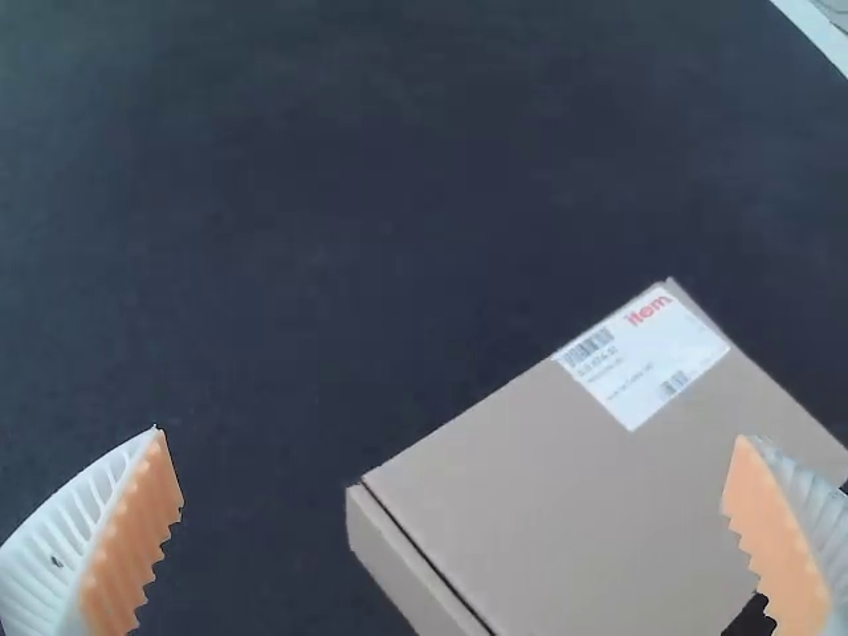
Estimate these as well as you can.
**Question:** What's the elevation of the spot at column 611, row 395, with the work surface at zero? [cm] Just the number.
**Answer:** 9.9

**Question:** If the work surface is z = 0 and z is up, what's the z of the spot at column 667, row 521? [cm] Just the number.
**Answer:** 10.1

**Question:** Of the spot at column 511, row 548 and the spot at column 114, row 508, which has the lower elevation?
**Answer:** spot at column 511, row 548

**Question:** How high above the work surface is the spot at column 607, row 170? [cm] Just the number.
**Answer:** 0.0

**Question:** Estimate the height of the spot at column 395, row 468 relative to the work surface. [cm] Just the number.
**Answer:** 9.2

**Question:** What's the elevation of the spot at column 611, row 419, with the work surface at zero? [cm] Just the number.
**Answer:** 9.9

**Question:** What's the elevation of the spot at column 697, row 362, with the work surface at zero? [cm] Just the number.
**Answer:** 10.0

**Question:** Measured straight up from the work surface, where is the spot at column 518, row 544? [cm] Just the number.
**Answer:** 9.8

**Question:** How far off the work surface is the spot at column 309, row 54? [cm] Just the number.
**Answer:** 0.0

